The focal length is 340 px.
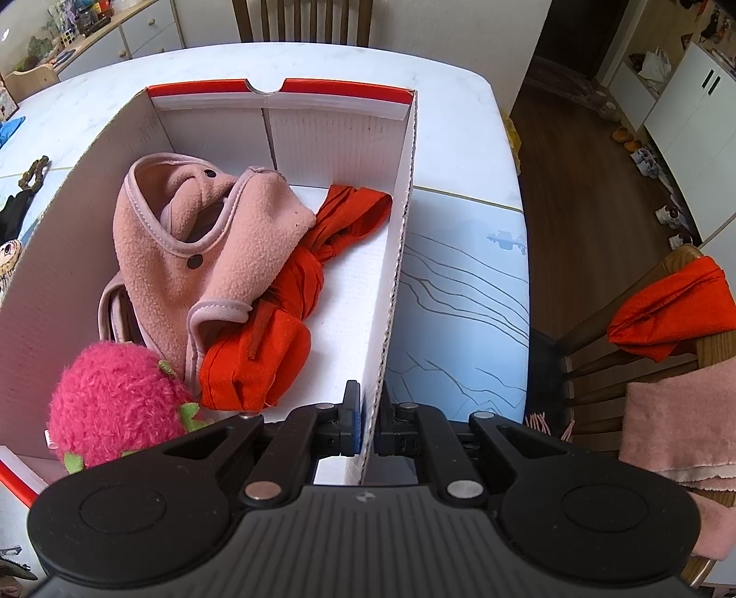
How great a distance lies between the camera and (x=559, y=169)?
1.363 meters

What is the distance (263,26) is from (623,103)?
95.03 inches

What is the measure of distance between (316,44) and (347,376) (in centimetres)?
47.8

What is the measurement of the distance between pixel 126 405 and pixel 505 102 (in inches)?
54.40

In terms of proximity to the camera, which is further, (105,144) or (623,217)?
(623,217)

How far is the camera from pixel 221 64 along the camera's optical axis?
375 millimetres

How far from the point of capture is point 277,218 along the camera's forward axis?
0.633ft

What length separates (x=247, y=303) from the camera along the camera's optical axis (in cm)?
16.8

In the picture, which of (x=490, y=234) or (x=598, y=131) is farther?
(x=598, y=131)

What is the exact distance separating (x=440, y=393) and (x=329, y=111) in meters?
0.201

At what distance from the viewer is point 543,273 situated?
1112 mm

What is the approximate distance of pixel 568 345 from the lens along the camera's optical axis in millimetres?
573

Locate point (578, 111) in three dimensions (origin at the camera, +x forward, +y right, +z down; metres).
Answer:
(1.664, 1.394, -1.306)

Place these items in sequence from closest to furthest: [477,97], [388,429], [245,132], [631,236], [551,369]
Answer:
[388,429] < [245,132] < [477,97] < [551,369] < [631,236]

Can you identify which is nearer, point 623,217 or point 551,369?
point 551,369

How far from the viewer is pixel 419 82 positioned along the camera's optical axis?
0.361m

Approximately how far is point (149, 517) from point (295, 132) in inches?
9.51

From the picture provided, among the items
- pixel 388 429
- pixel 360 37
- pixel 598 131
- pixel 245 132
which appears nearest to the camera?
pixel 388 429

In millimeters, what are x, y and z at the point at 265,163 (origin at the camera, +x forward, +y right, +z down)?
(249, -81, -117)

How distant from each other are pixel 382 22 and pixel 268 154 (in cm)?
101.2

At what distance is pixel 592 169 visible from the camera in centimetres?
141.0

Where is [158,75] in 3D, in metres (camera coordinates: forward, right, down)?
(0.373, -0.327, -0.369)

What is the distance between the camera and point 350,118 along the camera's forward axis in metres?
0.205
